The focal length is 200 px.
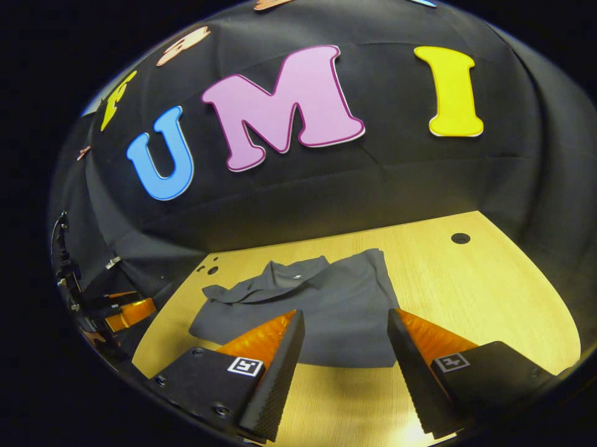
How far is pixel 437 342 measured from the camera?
0.233ft

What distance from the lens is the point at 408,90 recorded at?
0.950ft

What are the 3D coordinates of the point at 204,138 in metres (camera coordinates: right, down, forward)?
(-0.259, -0.250, 0.440)

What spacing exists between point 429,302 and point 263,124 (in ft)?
1.787

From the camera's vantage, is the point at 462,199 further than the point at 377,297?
Yes

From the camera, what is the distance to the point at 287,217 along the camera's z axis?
1.923 feet

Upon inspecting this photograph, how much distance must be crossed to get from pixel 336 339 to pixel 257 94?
0.585 metres

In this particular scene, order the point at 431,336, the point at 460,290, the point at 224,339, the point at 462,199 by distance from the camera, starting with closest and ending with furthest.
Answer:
the point at 431,336
the point at 460,290
the point at 224,339
the point at 462,199

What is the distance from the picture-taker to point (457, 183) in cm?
40.3

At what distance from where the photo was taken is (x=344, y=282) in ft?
1.358

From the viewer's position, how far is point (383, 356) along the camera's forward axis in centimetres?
22.2

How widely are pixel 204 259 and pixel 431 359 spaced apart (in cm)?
90.8

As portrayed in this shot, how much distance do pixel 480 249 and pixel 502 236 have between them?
10.3cm

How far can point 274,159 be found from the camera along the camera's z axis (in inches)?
18.02

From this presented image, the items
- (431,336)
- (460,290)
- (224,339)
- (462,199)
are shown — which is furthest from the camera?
(462,199)

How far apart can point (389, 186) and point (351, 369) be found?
466 mm

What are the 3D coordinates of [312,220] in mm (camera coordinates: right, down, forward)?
(40, -11, 577)

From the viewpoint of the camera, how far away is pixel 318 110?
362mm

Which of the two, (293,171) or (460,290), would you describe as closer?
(460,290)

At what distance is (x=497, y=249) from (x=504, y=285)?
0.430ft

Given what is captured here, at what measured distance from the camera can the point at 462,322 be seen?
8.03 inches

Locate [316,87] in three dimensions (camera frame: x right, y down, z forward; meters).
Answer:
(0.019, -0.326, 0.329)

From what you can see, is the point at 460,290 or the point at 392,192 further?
the point at 392,192
